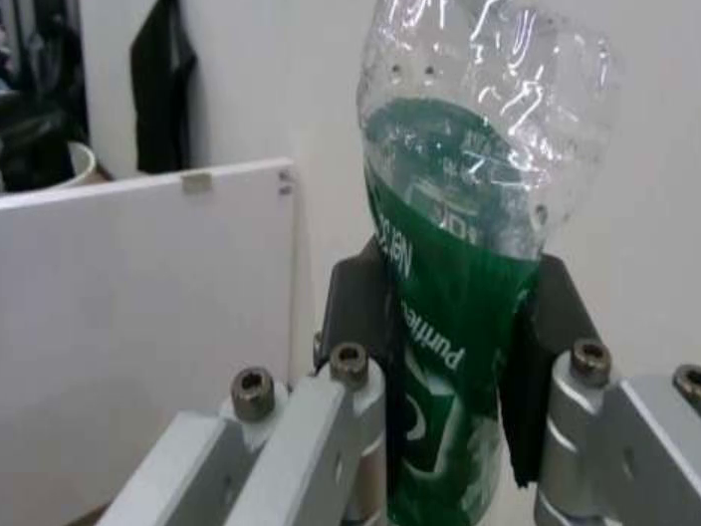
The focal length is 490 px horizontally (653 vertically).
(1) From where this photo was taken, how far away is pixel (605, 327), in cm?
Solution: About 49.3 centimetres
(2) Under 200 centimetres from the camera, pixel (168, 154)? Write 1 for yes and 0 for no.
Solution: 1
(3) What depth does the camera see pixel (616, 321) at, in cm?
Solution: About 48.5 centimetres
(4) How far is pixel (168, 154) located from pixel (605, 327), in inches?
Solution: About 37.1 inches
